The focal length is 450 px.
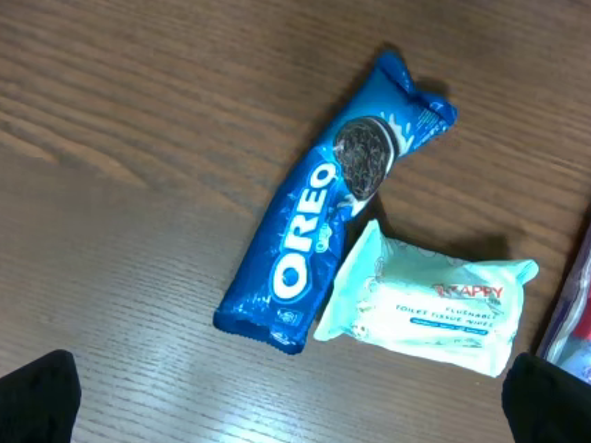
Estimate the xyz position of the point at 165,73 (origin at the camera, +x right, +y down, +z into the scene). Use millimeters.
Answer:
(-84, -95, 285)

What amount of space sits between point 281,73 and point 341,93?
0.135 ft

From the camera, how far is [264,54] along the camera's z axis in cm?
28.6

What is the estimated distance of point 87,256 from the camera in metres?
0.292

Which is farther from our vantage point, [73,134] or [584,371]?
[73,134]

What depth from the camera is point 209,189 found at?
29.1 cm

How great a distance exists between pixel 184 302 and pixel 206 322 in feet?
0.064

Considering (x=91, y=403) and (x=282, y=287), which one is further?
(x=91, y=403)

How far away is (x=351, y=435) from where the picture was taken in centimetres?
30.5

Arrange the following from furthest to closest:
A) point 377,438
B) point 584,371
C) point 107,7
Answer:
point 377,438 > point 107,7 > point 584,371

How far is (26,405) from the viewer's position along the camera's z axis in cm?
8.1

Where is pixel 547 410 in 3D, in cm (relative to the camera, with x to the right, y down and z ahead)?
(4.6, 3.4, 8.2)

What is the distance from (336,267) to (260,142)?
93mm

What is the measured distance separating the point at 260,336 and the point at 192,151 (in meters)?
0.126

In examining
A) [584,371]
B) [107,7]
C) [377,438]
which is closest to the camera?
[584,371]

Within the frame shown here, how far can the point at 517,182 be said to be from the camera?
296 mm

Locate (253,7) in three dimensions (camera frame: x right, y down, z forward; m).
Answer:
(-0.027, -0.137, 0.284)

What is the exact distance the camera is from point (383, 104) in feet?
0.865

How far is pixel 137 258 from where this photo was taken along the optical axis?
293 mm

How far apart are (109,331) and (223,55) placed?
0.195m

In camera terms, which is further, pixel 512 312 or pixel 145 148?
pixel 145 148

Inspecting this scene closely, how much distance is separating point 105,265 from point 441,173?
228 mm

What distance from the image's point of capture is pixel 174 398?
0.300m
